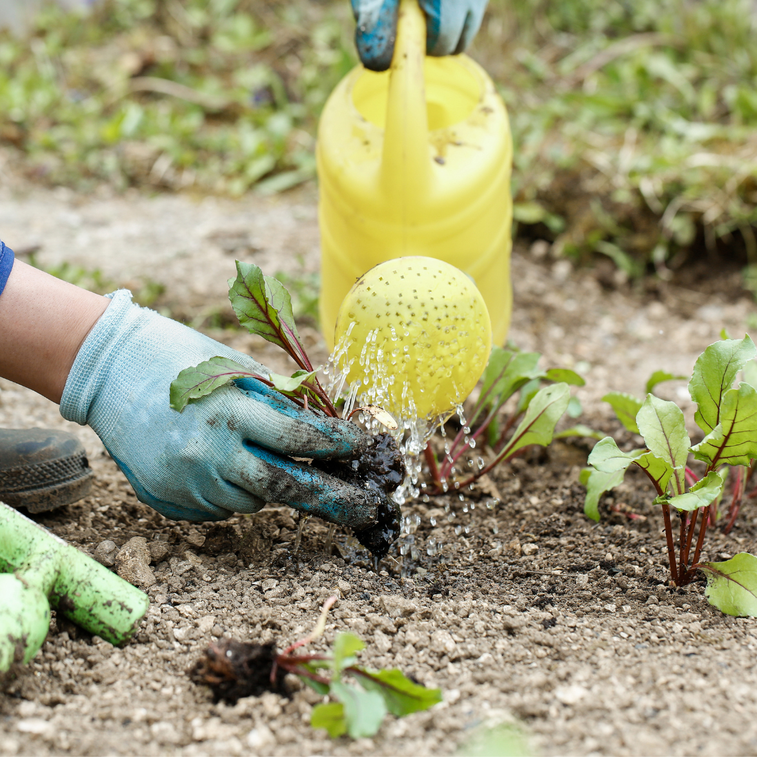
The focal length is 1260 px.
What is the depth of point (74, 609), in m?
0.66
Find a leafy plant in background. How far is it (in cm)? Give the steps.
Position in the image: (718, 456)
Endpoints: (697, 359), (718, 607)
Size in pixels = √((718 − 697)² + (607 − 359)²) = 249 px
True size ≈ 13.8 cm
Distance = focal length × true size ÷ size in pixels = 1260 × 13.8 ÷ 249 = 69.8 cm
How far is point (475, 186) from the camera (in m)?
0.88
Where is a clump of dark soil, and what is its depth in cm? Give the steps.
Position in the image: (377, 483)
Endpoints: (374, 435), (384, 554)
Size in pixels = √((384 − 374)² + (554 − 435)²) = 119 px
True size ≈ 7.1 cm
Distance = focal length × true size ÷ size in pixels = 1260 × 7.1 ÷ 119 = 75.2 cm
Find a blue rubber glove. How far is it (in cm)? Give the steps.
Position in the image: (207, 428)
Endpoints: (77, 359), (374, 517)
Size in pixels = √((374 − 77)² + (517 − 359)²) = 336 px
True size ≈ 19.3 cm
Distance = focal length × true size ÷ size in pixels = 1260 × 19.3 ÷ 336 = 72.4 cm
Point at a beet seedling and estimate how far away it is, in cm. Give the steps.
Position in the image: (301, 390)
Endpoints: (229, 281), (399, 527)
Size in pixels = √((399 − 229)² + (527 − 281)²) = 299 px
True size ≈ 17.8 cm
Distance = focal length × true size ÷ size in pixels = 1260 × 17.8 ÷ 299 = 75.0 cm
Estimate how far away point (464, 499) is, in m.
0.85
